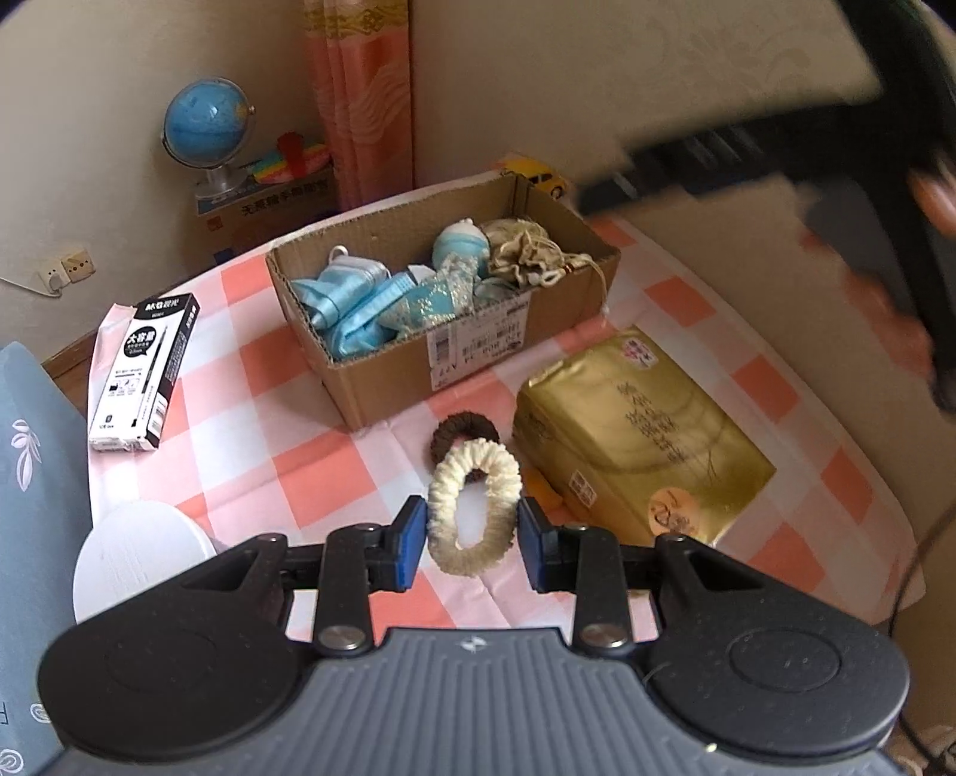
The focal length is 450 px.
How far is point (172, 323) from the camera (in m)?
0.31
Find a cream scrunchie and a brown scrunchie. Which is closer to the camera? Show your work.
Cream scrunchie: at (476, 453), depth ≈ 15.0 cm
Brown scrunchie: at (456, 427), depth ≈ 27.4 cm
Comparison: 15.0 < 27.4
Closer to the camera: cream scrunchie
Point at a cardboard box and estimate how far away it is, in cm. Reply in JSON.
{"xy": [396, 230], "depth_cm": 33.4}
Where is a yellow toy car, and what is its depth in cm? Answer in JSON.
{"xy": [552, 181], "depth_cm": 44.7}
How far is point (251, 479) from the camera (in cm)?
26.3
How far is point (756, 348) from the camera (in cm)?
34.0
